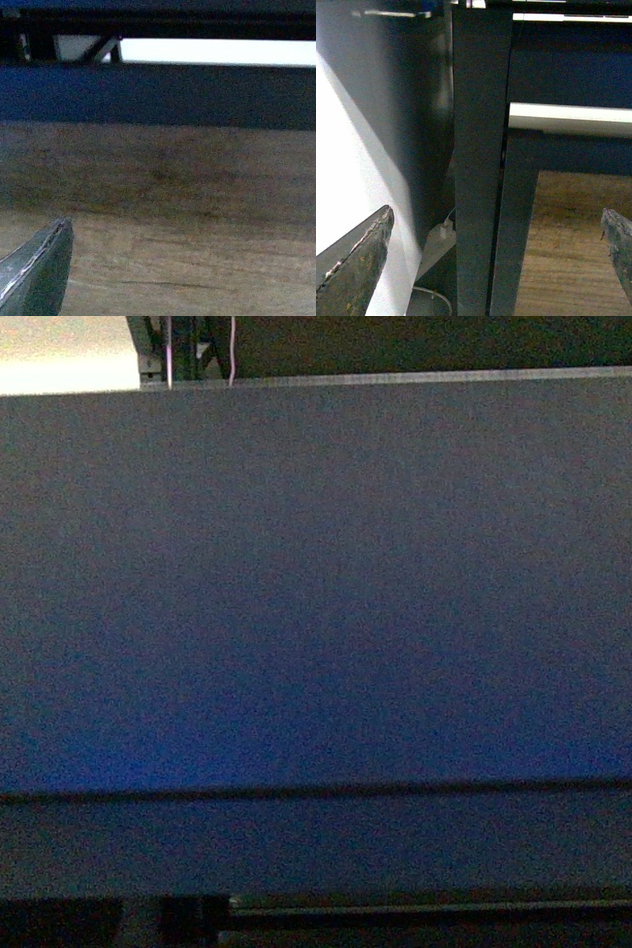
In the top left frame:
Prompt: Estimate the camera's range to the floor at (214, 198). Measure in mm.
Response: Around 231 millimeters.

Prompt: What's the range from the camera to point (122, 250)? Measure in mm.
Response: Its depth is about 264 millimeters.

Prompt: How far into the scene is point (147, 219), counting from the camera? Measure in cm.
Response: Depth: 24.8 centimeters.

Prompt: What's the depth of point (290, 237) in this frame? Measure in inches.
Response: Close to 9.2 inches.

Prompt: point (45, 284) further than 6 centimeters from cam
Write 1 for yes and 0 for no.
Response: 1

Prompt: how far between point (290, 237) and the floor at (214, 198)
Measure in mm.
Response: Around 51 millimeters, point to point.

